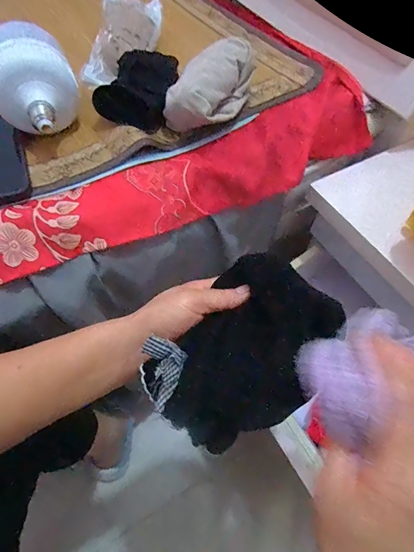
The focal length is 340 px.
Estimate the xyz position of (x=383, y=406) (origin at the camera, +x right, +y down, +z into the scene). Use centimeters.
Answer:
(9.1, 6.8, 17.8)

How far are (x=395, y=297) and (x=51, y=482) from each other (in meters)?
0.642

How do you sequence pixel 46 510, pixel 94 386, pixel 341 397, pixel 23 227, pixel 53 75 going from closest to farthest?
pixel 341 397
pixel 94 386
pixel 23 227
pixel 53 75
pixel 46 510

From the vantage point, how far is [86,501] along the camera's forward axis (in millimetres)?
624

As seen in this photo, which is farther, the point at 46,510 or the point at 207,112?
the point at 46,510

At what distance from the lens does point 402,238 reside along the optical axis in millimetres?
398

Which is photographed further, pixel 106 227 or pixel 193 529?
pixel 193 529

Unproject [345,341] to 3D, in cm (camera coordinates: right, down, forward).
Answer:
(8.6, 4.0, 21.4)

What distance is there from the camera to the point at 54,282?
0.357 metres

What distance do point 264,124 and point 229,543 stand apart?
0.699m

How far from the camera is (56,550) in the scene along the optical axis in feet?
1.914

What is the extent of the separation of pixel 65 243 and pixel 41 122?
0.132 meters

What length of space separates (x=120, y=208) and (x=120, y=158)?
6.4cm

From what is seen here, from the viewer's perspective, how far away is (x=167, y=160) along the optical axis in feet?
1.333

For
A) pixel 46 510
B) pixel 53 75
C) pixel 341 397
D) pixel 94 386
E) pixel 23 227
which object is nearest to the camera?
pixel 341 397

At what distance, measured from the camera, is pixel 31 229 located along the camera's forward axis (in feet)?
1.131

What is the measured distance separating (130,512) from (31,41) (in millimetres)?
738

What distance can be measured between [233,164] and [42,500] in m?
0.641

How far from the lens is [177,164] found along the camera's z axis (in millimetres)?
406

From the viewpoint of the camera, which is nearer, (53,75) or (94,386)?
(94,386)

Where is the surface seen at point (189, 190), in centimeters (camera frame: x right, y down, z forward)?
(-2.1, -9.8, 39.6)

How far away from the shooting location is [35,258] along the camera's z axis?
34.6 centimetres

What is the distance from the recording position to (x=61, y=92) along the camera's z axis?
39.6 cm
